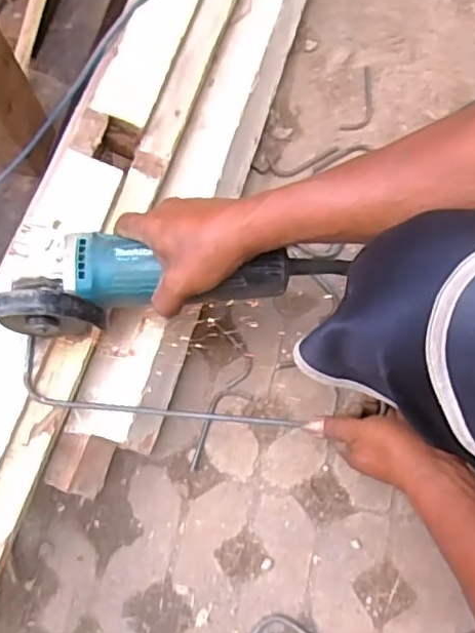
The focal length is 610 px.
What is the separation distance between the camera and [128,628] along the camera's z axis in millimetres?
612

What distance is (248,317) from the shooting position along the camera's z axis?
0.72 m

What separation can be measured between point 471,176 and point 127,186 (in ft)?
1.23

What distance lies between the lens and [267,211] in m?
0.47

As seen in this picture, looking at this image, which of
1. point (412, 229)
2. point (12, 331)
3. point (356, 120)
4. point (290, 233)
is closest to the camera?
point (412, 229)

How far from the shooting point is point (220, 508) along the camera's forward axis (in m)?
0.65

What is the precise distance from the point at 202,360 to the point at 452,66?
514mm

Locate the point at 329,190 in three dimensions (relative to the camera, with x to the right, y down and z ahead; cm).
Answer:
(6.7, -9.1, 45.2)

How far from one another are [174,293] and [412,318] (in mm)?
222

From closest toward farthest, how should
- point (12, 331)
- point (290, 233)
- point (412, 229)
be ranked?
point (412, 229)
point (290, 233)
point (12, 331)

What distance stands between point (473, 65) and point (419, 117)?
0.11 m

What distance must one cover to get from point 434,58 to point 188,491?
643 mm

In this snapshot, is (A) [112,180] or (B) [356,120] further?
(B) [356,120]

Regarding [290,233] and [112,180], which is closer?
[290,233]

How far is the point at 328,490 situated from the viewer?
2.128ft

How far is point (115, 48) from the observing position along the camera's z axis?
2.251ft

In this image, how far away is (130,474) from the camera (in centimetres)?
67.3

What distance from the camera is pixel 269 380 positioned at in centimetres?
69.0

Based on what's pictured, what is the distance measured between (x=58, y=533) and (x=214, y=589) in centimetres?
18.4

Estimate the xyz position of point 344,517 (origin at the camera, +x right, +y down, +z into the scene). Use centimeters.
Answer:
(11.5, 21.7, 63.6)

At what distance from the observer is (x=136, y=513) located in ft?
2.15

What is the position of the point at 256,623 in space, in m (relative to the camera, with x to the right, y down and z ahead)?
(0.020, 0.317, 0.601)

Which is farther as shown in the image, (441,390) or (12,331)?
(12,331)
